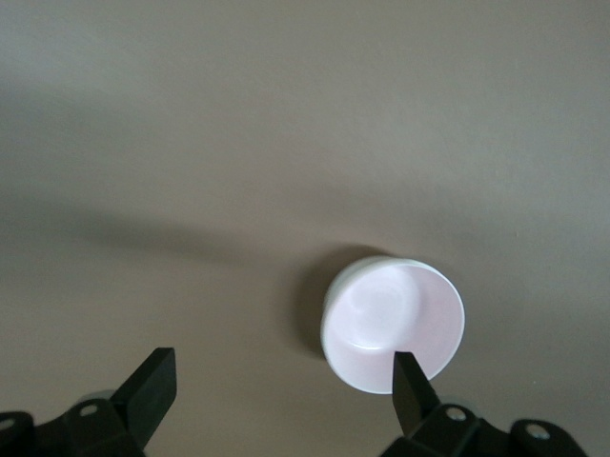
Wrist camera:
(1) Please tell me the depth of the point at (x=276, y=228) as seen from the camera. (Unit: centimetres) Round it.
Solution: 31 centimetres
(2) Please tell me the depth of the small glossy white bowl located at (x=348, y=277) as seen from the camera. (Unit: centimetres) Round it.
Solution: 30 centimetres
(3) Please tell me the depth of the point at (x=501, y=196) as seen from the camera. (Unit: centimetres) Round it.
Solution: 33 centimetres
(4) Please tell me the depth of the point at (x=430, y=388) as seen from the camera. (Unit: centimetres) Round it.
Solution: 12 centimetres
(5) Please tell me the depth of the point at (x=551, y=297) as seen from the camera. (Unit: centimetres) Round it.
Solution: 37 centimetres
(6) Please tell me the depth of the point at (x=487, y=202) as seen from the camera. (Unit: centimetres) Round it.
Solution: 33 centimetres
